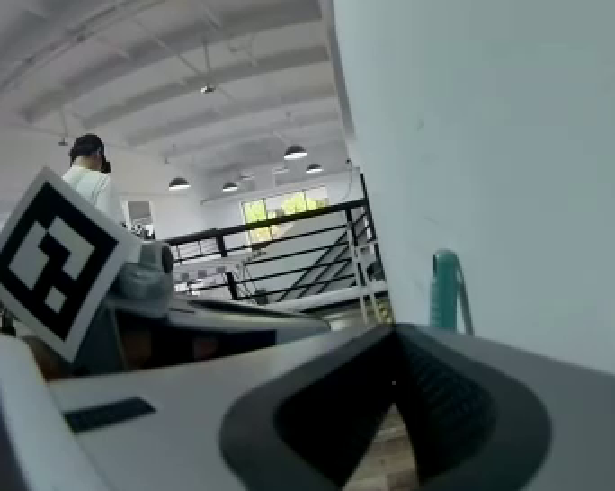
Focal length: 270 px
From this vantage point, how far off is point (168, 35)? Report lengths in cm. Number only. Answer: 265.1
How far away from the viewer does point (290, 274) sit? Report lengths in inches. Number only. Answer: 142.8
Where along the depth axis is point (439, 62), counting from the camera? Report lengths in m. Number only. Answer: 0.132
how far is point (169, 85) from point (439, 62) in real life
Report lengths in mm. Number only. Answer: 5081
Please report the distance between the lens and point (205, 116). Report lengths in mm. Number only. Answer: 4865
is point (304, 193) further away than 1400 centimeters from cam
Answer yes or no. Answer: no
